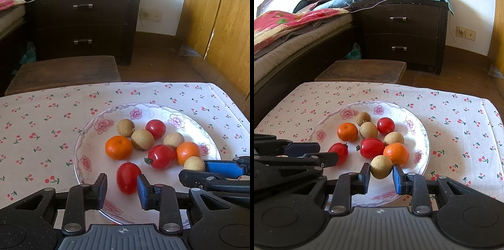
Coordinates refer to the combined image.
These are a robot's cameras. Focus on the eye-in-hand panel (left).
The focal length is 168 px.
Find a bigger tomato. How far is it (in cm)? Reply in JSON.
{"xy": [161, 156], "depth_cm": 19.2}
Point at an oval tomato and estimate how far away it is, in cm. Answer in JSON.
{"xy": [127, 177], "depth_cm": 16.5}
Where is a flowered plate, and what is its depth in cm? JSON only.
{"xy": [88, 165], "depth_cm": 18.7}
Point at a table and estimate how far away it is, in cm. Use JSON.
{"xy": [12, 127], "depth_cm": 24.0}
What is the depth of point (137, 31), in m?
1.056
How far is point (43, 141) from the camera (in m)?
0.228
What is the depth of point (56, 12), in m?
0.575
